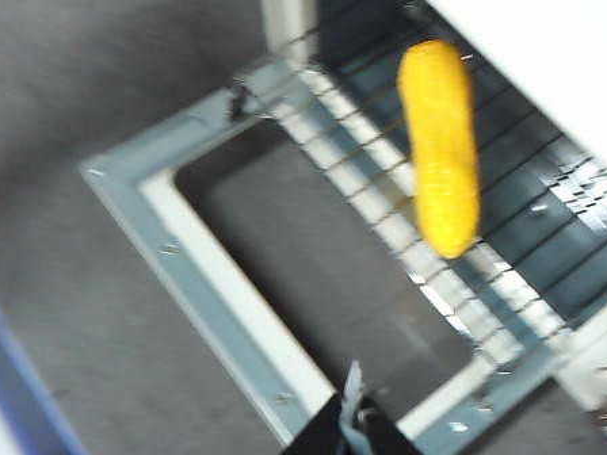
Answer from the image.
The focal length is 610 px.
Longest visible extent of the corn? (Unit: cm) 12.8 centimetres
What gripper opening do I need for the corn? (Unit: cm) 3.7 centimetres
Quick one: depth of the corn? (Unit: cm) 33.4 centimetres
